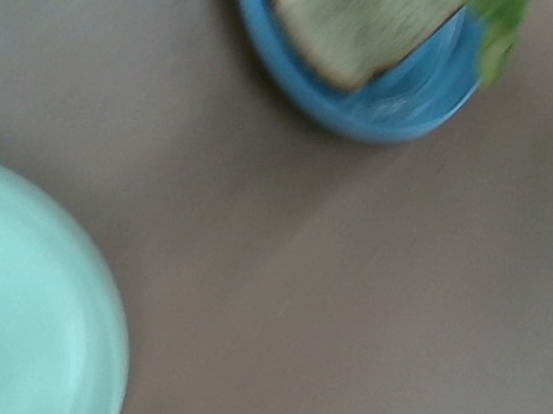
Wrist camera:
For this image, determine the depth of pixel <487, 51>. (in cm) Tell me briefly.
Estimated at 30.3 centimeters.
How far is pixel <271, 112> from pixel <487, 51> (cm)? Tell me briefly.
Best guess: 12.3 centimeters.
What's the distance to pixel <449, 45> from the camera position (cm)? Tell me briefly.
About 41.1 centimeters from the camera.
